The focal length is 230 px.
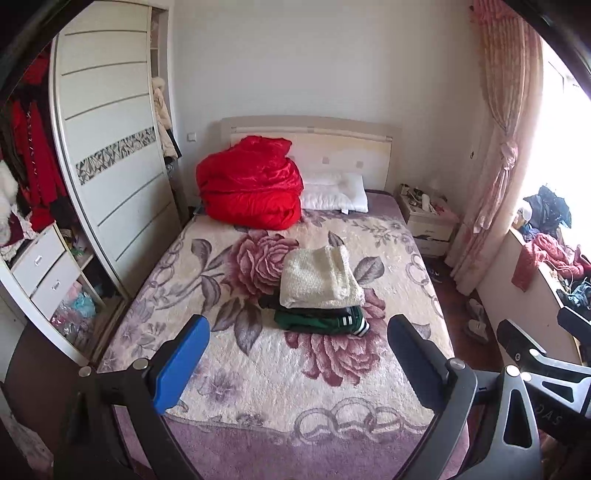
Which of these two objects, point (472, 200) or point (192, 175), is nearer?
point (472, 200)

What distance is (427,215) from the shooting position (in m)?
1.713

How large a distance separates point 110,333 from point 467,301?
299.8 cm

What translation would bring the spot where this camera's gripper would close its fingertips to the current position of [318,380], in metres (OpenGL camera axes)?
(0.076, -0.400, -0.556)

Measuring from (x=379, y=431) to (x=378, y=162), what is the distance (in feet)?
6.213

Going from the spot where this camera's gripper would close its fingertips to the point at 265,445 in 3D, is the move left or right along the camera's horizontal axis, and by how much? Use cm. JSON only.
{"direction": "left", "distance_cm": 9.6}

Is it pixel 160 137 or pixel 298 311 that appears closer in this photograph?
pixel 298 311

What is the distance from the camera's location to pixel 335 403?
618 mm

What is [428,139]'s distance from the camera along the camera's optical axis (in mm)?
1603

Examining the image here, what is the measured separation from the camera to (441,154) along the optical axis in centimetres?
166.9

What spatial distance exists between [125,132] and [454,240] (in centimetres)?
290.6

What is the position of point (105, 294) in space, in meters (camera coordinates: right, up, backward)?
(-1.685, -0.363, -1.452)

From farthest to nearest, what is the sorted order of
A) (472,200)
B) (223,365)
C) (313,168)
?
(313,168), (472,200), (223,365)

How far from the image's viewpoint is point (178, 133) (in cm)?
182.9

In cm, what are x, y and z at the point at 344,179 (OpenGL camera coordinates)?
(38.9, 59.9, -176.1)

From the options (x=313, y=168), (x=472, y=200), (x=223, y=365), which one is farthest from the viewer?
(x=313, y=168)

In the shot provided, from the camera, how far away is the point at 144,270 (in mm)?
1780

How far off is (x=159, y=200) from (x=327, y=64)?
1935 millimetres

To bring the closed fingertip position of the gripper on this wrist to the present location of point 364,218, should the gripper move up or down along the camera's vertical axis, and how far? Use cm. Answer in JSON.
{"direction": "up", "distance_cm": 26.1}

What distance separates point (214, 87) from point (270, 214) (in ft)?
4.603

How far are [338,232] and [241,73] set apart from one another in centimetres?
156.8

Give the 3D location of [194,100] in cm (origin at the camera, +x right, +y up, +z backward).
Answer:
(-94.1, 139.9, -160.0)

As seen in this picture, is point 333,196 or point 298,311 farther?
point 333,196

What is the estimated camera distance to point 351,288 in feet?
2.514

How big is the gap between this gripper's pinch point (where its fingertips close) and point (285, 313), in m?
0.686

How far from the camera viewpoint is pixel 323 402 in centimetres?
62.4

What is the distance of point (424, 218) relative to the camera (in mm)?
1724
